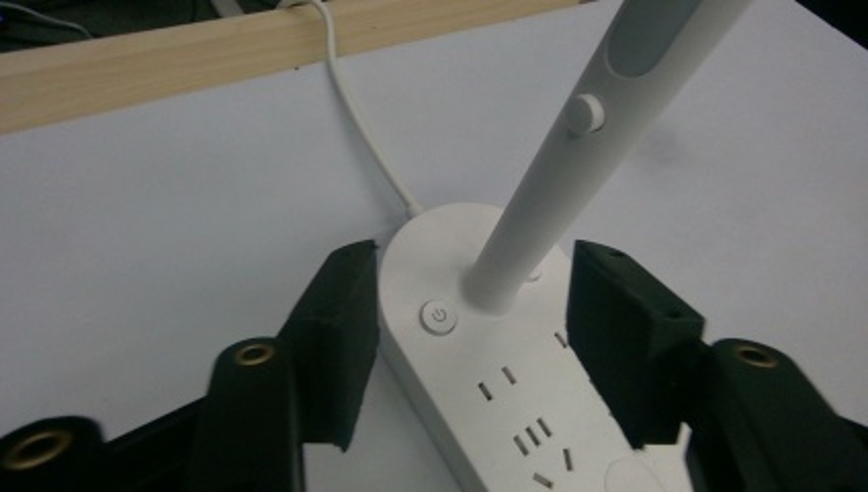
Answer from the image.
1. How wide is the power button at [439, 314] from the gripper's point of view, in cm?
My estimate is 1.6 cm.
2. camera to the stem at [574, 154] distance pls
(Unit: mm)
120 mm or so.
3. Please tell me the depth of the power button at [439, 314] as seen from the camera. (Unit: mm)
I'd estimate 192 mm.
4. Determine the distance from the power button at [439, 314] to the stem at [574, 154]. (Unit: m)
Roughly 0.097 m in a straight line.
